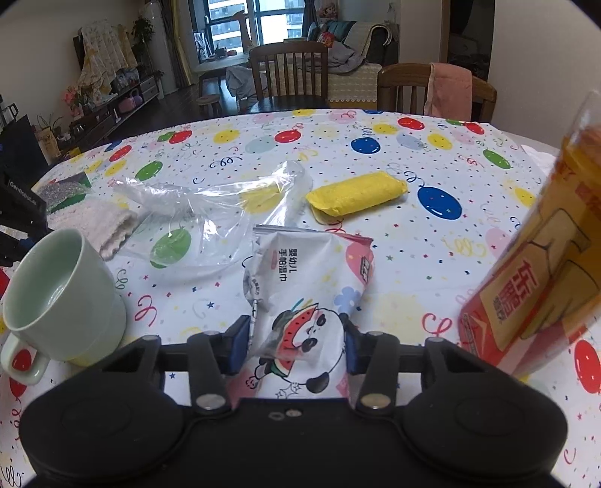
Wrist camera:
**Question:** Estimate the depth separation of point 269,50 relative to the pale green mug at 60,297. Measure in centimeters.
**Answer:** 115 centimeters

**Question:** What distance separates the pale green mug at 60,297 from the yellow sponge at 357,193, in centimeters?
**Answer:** 23 centimeters

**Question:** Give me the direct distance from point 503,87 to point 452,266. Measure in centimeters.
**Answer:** 88 centimeters

